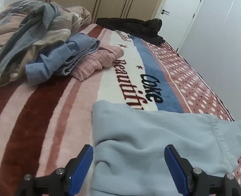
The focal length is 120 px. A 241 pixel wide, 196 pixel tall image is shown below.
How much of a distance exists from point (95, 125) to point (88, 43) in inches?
7.78

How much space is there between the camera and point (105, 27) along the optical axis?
93.4 centimetres

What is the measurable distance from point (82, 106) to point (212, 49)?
232.5 centimetres

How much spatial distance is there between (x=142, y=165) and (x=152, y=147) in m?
0.029

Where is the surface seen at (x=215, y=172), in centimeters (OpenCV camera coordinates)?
(18.3, 13.8, 14.9)

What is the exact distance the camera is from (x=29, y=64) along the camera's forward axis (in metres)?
0.219

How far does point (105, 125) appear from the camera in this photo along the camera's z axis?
178 millimetres

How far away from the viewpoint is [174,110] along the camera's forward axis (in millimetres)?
284

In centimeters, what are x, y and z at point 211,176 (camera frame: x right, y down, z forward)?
(6.5, 5.4, 5.6)

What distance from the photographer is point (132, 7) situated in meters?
1.510

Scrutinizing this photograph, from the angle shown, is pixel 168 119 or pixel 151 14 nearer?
pixel 168 119

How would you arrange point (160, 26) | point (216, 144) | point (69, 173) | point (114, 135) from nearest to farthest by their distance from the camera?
point (69, 173), point (114, 135), point (216, 144), point (160, 26)

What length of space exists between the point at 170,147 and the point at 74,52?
265mm

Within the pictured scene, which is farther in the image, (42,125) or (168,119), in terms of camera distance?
(168,119)

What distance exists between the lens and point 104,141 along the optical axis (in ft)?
0.510

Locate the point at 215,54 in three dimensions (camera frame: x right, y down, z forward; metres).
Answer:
(1.559, -0.794, 1.511)

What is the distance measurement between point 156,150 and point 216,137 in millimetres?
197

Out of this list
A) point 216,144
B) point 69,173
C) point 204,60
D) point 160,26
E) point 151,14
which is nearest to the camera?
point 69,173

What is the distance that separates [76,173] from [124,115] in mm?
131

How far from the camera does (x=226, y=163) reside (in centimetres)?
16.3

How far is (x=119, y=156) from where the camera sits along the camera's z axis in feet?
0.469

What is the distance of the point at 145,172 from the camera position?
0.448 ft

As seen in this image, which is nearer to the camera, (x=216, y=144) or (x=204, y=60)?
(x=216, y=144)
